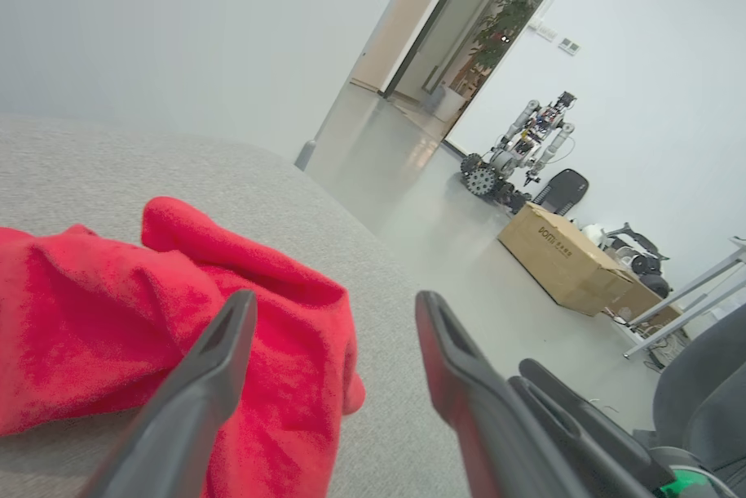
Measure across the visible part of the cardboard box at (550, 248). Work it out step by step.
Actual size ≈ 67.1 cm
Endpoints: (515, 215), (610, 304)
Size in the image = √((610 − 515)² + (304 − 215)²) = 130 px
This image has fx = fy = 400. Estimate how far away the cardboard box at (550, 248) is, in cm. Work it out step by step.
Distance from the camera = focal length × actual size / size in the image = 400 × 67.1 / 130 = 206.5 cm
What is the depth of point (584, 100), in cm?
317.6
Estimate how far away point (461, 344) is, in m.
0.086
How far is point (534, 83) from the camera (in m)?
3.393
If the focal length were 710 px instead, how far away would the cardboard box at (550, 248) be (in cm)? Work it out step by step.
Distance from the camera = focal length × actual size / size in the image = 710 × 67.1 / 130 = 366.5 cm
